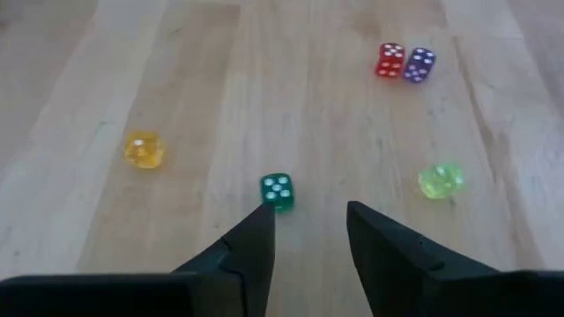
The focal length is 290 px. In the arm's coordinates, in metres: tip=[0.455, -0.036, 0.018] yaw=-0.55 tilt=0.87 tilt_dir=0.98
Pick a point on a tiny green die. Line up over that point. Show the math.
Tiny green die: at (278, 191)
Where the gripper would land: (305, 225)
Error right in the picture ≈ -0.012 m
Error up in the picture ≈ 0.010 m
Picture right, in the arm's axes = (cos(yaw), sin(yaw)) = (cos(-0.55), sin(-0.55)) = (0.853, -0.523)
Picture up, in the arm's axes = (-sin(yaw), cos(yaw)) = (0.523, 0.853)
Move = error right × picture right + error up × picture up = -0.012 × (0.853, -0.523) + 0.010 × (0.523, 0.853) = (-0.005, 0.015) m
Target = tip + move = (0.455, -0.036) + (-0.005, 0.015) = (0.450, -0.021) m
Distance to move = √((-0.005)² + 0.015²) = 0.016 m
Already lined up (within 0.02 m)? 0.016 < 0.02, so yes
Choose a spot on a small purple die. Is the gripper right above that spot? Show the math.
Small purple die: at (419, 63)
Where the gripper would land: (305, 225)
Error right in the picture ≈ 0.062 m
Error up in the picture ≈ 0.084 m
Picture right, in the arm's axes = (cos(yaw), sin(yaw)) = (cos(-0.55), sin(-0.55)) = (0.853, -0.523)
Picture up, in the arm's axes = (-sin(yaw), cos(yaw)) = (0.523, 0.853)
Move = error right × picture right + error up × picture up = 0.062 × (0.853, -0.523) + 0.084 × (0.523, 0.853) = (0.097, 0.039) m
Target = tip + move = (0.455, -0.036) + (0.097, 0.039) = (0.552, 0.003) m
Distance to move = √(0.097² + 0.039²) = 0.105 m
Lined up (within 0.02 m)? 0.105 ≥ 0.02, so no
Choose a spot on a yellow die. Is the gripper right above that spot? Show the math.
Yellow die: at (143, 150)
Where the gripper would land: (305, 225)
Error right in the picture ≈ -0.074 m
Error up in the picture ≈ 0.031 m
Picture right, in the arm's axes = (cos(yaw), sin(yaw)) = (cos(-0.55), sin(-0.55)) = (0.853, -0.523)
Picture up, in the arm's axes = (-sin(yaw), cos(yaw)) = (0.523, 0.853)
Move = error right × picture right + error up × picture up = -0.074 × (0.853, -0.523) + 0.031 × (0.523, 0.853) = (-0.047, 0.065) m
Target = tip + move = (0.455, -0.036) + (-0.047, 0.065) = (0.408, 0.029) m
Distance to move = √((-0.047)² + 0.065²) = 0.080 m
Lined up (within 0.02 m)? 0.080 ≥ 0.02, so no
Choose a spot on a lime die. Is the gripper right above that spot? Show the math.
Lime die: at (440, 180)
Where the gripper would land: (305, 225)
Error right in the picture ≈ 0.059 m
Error up in the picture ≈ 0.017 m
Picture right, in the arm's axes = (cos(yaw), sin(yaw)) = (cos(-0.55), sin(-0.55)) = (0.853, -0.523)
Picture up, in the arm's axes = (-sin(yaw), cos(yaw)) = (0.523, 0.853)
Move = error right × picture right + error up × picture up = 0.059 × (0.853, -0.523) + 0.017 × (0.523, 0.853) = (0.059, -0.016) m
Target = tip + move = (0.455, -0.036) + (0.059, -0.016) = (0.514, -0.052) m
Distance to move = √(0.059² + (-0.016)²) = 0.061 m
Lined up (within 0.02 m)? 0.061 ≥ 0.02, so no
